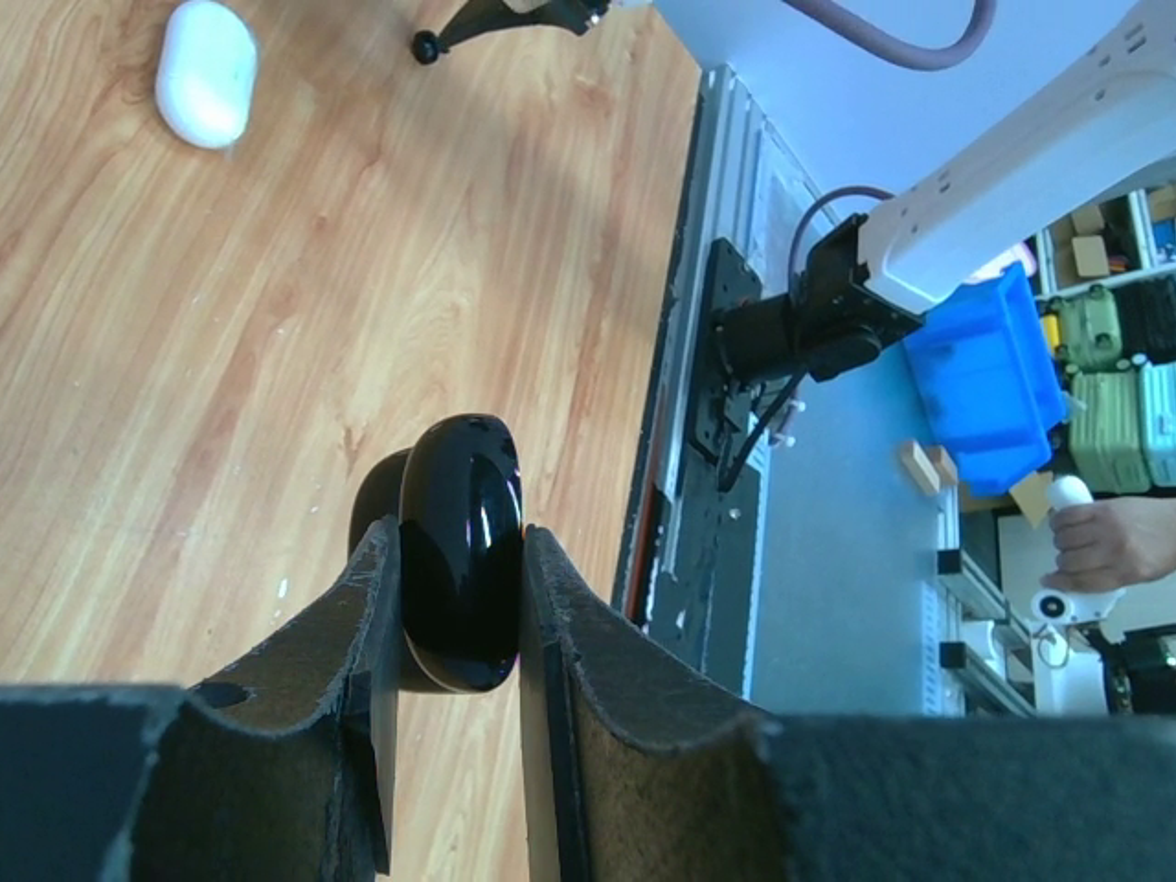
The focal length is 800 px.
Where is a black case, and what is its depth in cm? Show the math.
Pixel: (1154, 307)
Opposite edges: (1149, 280), (1165, 363)
Span in the image = √((1165 − 1149)² + (363 − 280)²) = 85 px
Real span ≈ 38.1 cm
Distance from the camera = focal length × real span / span in the image = 800 × 38.1 / 85 = 358.6 cm
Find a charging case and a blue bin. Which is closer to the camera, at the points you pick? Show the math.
Charging case: at (208, 65), depth ≈ 33.3 cm
Blue bin: at (976, 350), depth ≈ 89.4 cm
Compare the depths: 33.3 < 89.4
Closer: charging case
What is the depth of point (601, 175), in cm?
57.0
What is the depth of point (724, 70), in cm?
75.3
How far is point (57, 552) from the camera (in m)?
0.28
